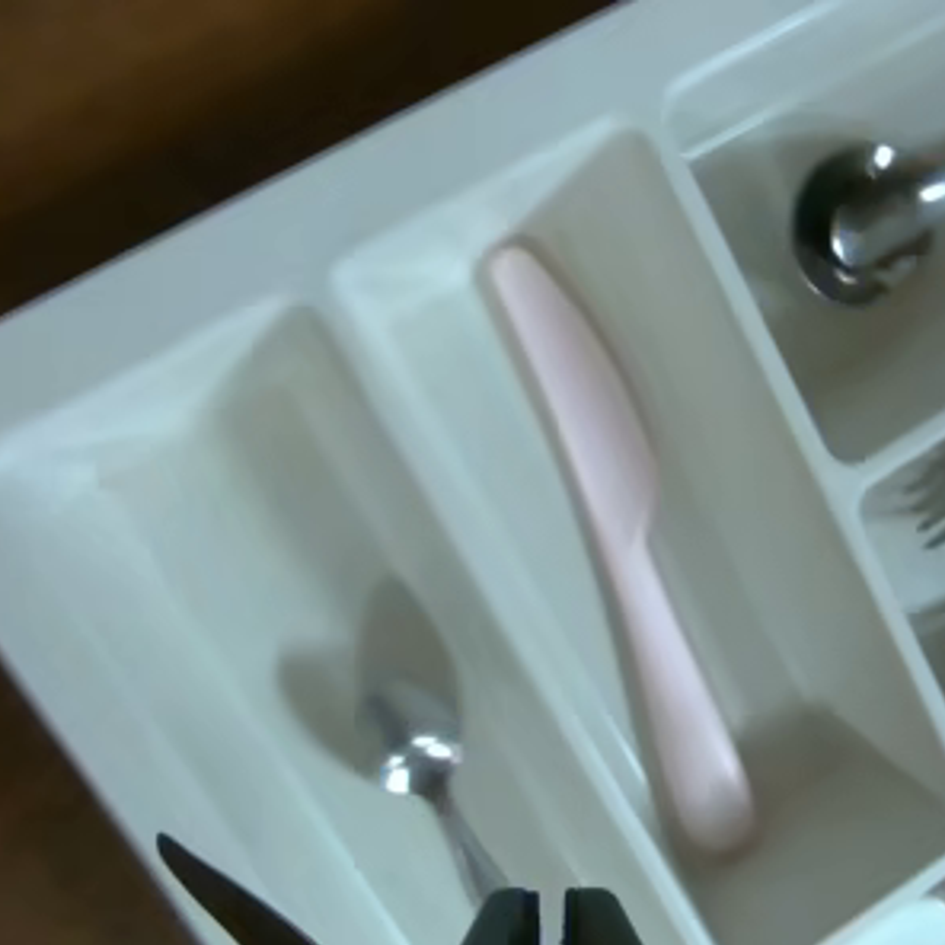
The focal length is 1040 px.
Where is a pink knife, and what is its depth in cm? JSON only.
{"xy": [592, 413], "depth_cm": 27.2}
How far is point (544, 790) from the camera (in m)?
0.279
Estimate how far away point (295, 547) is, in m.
0.265
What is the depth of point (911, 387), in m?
0.267
